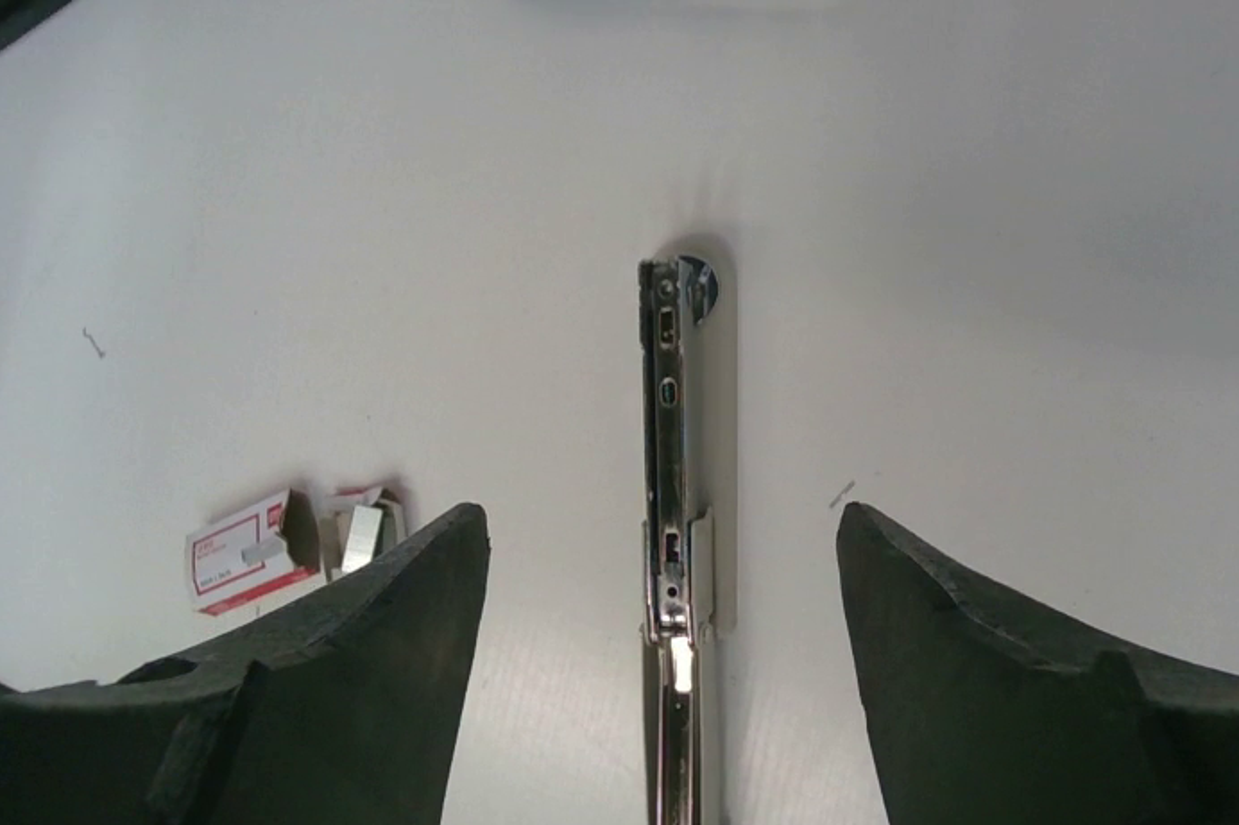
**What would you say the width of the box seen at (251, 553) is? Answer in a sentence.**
From the image, the width of the box seen at (251, 553) is estimated at 4.1 cm.

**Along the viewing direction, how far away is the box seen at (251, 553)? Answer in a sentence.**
Looking through the camera, the box seen at (251, 553) is about 34.8 cm away.

